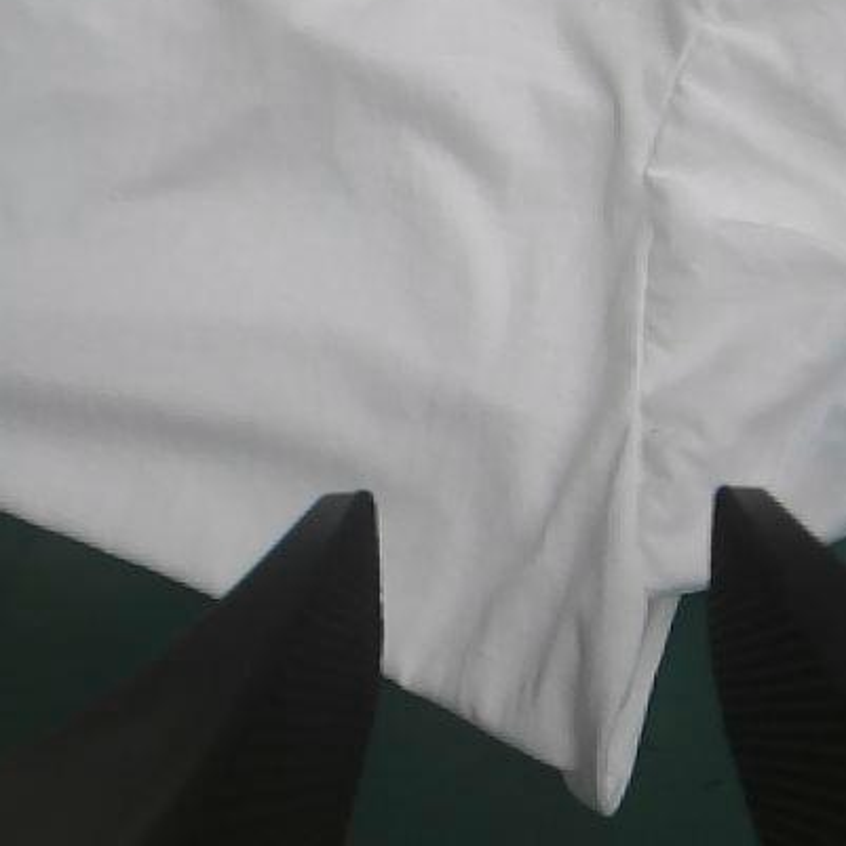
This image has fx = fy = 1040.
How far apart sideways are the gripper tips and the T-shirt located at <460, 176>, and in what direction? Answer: 2.2 cm left
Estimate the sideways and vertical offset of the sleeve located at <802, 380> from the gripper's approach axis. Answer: 8.1 cm right and 6.1 cm down
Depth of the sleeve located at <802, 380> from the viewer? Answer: 30.9 cm
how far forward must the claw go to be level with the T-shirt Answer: 22.7 cm
